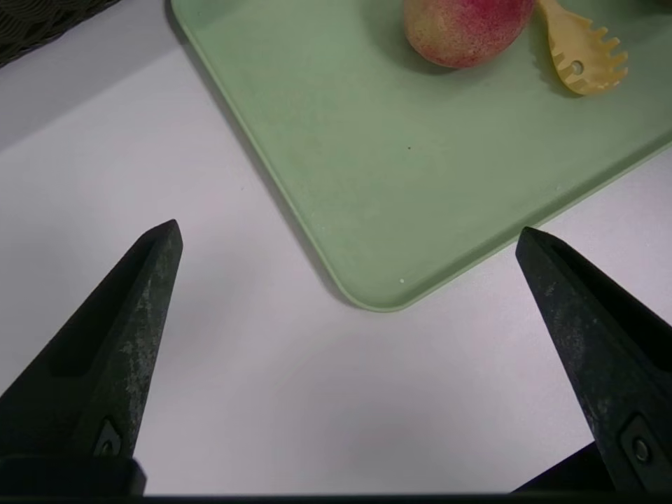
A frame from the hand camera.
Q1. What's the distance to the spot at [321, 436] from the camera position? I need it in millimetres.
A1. 291 millimetres

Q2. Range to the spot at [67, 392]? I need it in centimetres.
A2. 6.9 centimetres

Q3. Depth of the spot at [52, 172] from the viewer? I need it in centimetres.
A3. 29.2 centimetres

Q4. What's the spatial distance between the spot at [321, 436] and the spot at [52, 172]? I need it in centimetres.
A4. 25.0 centimetres

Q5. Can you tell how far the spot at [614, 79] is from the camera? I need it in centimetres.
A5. 30.0 centimetres

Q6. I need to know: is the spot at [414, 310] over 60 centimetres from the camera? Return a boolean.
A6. false

